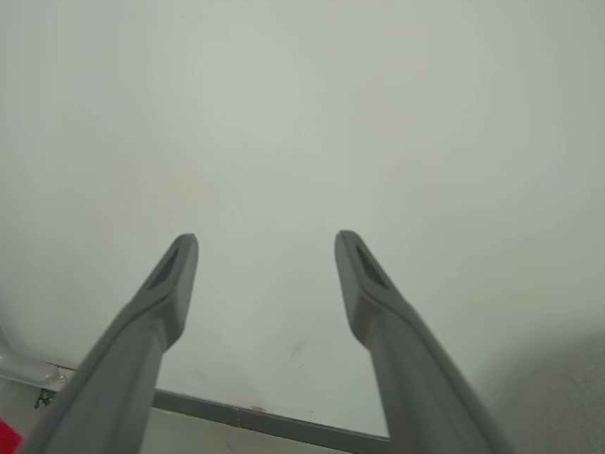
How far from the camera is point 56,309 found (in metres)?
0.550

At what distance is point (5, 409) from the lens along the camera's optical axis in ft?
1.887

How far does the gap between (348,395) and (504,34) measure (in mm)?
445

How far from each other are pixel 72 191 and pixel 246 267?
0.868ft

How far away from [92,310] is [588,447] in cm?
60.9

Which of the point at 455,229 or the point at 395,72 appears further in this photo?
the point at 455,229

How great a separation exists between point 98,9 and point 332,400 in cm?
56.9

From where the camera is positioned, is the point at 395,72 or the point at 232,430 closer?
the point at 395,72

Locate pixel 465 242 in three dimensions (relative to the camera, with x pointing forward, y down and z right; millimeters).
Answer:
(372, 15, 159)

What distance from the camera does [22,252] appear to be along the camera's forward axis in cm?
51.0

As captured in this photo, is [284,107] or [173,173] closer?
[284,107]

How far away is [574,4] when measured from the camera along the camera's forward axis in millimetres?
279

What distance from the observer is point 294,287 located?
0.437 m

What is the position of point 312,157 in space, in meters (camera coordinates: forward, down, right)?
(0.364, -0.071, 0.010)

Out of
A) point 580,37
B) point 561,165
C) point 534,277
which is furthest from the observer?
point 534,277

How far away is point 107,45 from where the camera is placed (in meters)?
0.352

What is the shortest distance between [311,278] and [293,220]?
0.078 metres

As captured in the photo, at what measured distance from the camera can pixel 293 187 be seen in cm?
38.1

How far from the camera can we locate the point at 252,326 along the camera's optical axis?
478mm

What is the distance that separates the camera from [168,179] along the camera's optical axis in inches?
15.98

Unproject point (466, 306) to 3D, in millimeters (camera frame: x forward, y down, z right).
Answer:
(401, 84, 173)

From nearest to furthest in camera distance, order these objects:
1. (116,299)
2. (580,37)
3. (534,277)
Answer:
(580,37) < (534,277) < (116,299)

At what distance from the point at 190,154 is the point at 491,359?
41.3cm
